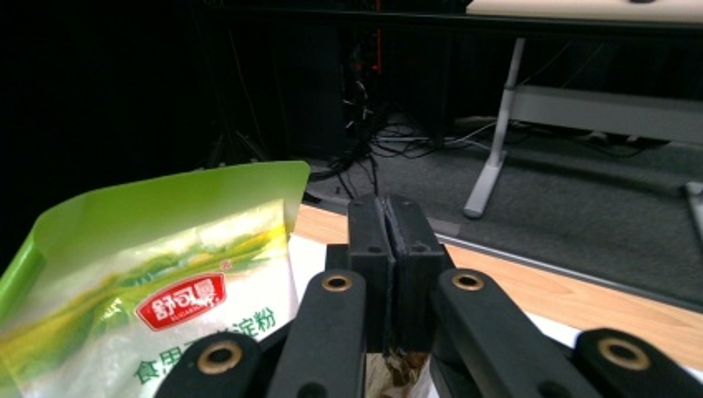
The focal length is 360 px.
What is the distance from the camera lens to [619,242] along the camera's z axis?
1.246 metres

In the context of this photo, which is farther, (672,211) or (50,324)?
(672,211)

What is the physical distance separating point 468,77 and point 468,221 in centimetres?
84.2

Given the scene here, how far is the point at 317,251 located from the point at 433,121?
1.404 meters

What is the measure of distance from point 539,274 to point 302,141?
1.440m

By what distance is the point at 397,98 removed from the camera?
192.2cm

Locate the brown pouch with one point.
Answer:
(400,370)

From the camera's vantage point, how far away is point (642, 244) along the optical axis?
4.055ft

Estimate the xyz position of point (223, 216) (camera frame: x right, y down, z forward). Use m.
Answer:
(-0.067, 0.008, 0.189)

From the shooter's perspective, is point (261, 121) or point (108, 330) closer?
point (108, 330)

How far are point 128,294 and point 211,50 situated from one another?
119.9cm

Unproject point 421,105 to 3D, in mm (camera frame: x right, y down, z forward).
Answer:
(341, -450, 1703)

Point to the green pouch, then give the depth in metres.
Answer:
[156, 299], 0.172 metres

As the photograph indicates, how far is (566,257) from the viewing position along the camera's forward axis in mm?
1210

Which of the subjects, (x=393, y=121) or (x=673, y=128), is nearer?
(x=673, y=128)

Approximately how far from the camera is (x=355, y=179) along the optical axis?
164.8 cm

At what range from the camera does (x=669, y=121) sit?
127.4cm

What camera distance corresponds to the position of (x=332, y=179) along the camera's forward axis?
1.673m

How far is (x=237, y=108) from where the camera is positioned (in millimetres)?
1365
